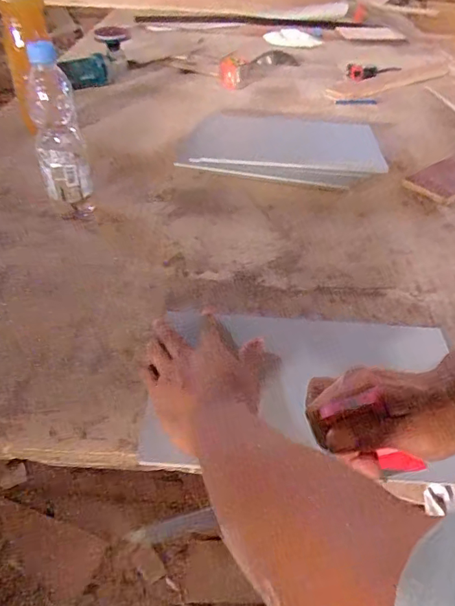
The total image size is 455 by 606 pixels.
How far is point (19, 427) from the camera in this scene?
1.457ft

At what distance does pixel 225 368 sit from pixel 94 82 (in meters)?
0.994

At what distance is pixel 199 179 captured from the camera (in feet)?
2.720

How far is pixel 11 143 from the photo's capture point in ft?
2.823

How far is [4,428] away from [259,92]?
1002mm

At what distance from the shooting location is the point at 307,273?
0.635 meters

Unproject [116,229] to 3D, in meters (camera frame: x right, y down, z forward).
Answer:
(-0.168, -0.111, 0.691)

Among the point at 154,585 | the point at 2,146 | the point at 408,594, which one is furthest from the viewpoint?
the point at 154,585

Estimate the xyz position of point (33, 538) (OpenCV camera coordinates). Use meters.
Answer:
(-0.465, 0.564, 1.097)

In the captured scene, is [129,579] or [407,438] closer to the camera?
[407,438]

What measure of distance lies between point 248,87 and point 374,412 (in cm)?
105.3

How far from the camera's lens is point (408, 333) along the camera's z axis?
0.530m

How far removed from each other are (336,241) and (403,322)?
0.602ft

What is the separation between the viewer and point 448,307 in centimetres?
58.5

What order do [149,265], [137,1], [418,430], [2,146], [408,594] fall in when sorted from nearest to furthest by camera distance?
[408,594] → [418,430] → [149,265] → [2,146] → [137,1]

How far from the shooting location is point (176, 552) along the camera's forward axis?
1.097m

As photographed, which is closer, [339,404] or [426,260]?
[339,404]

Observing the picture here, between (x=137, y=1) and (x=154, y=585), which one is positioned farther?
(x=137, y=1)

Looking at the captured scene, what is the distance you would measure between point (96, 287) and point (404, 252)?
0.439 m

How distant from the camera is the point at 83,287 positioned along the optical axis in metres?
0.587

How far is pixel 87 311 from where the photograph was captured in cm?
56.0

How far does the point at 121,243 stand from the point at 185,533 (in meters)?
0.793

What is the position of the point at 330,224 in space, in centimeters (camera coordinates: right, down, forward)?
(16.2, -12.3, 72.1)
